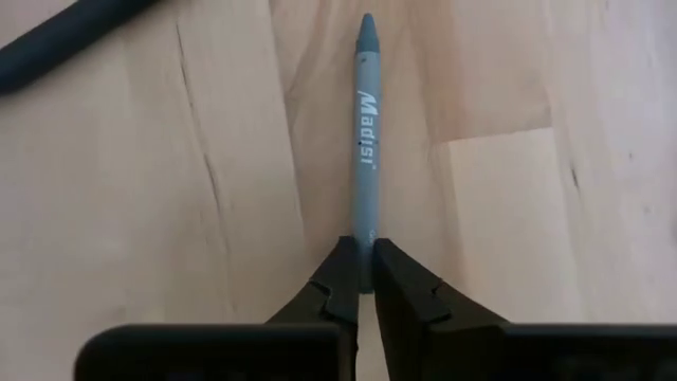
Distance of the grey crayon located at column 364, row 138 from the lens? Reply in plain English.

10.3 centimetres from the camera.

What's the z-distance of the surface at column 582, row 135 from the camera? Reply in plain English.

The camera is 11.6 centimetres from the surface at column 582, row 135.

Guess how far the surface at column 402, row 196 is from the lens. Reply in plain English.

Maybe 10.8 centimetres.

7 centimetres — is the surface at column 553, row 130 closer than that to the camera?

No.

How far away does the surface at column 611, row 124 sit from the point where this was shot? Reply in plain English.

The depth is 11.8 centimetres.

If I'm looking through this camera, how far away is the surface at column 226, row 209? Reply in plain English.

It's roughly 10.1 centimetres from the lens.

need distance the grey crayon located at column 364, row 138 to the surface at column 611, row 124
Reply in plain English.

8.9 centimetres

